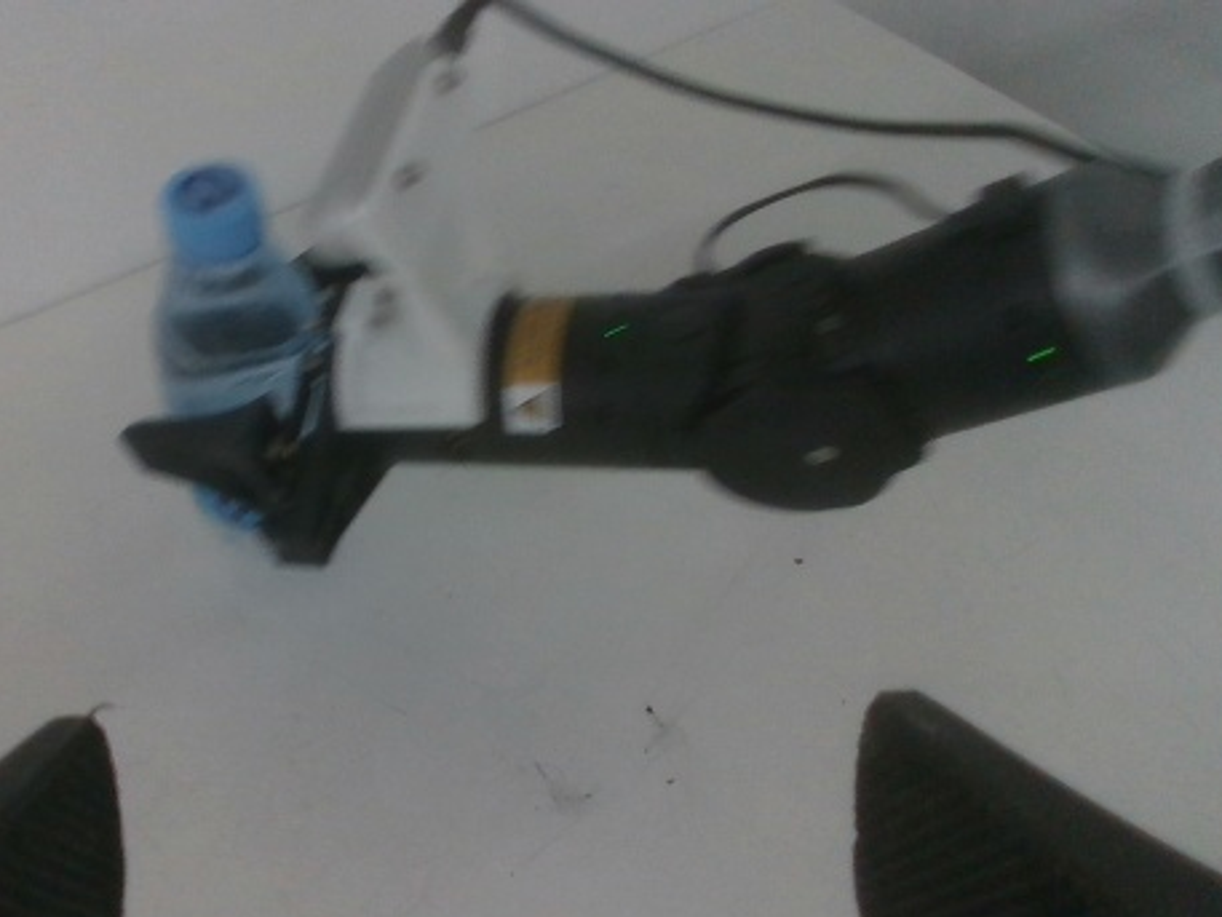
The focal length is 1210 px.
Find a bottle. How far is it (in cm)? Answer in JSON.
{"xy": [239, 303], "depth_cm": 39.3}
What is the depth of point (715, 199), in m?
0.686
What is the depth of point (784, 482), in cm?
34.8
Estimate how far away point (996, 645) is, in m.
0.495
